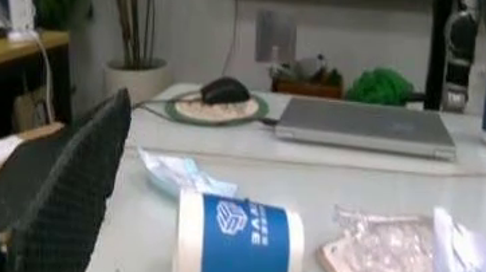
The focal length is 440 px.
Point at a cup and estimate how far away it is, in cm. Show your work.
Location: (236, 244)
Edges: (174, 245), (303, 256)
Apparent size = sqrt((303 - 174)**2 + (256 - 245)**2) = 129 px
Real size ~ 12.1 cm
Depth = focal length * real size / apparent size = 440 * 12.1 / 129 = 41.3 cm
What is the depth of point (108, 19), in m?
2.915
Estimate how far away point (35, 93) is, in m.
2.279
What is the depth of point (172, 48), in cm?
284.5
